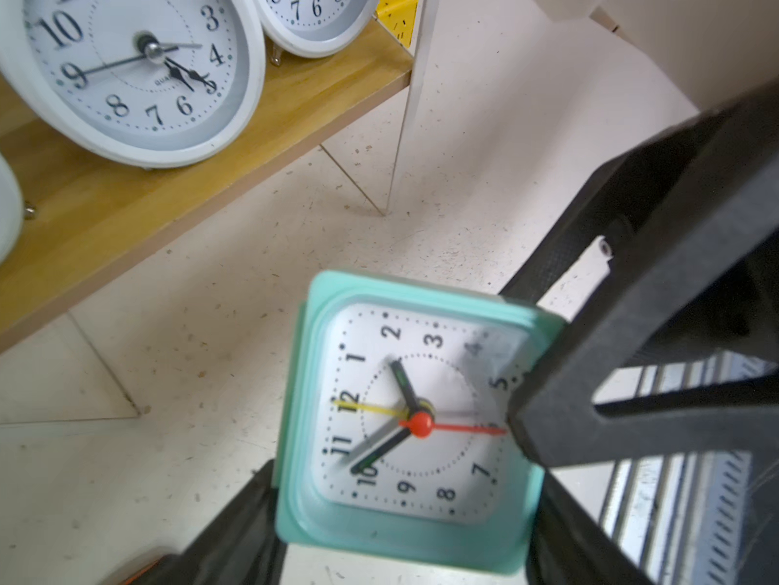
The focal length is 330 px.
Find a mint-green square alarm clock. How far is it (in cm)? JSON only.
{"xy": [391, 350], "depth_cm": 6.8}
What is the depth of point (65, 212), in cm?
14.0
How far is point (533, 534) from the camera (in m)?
0.080
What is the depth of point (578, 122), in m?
0.431
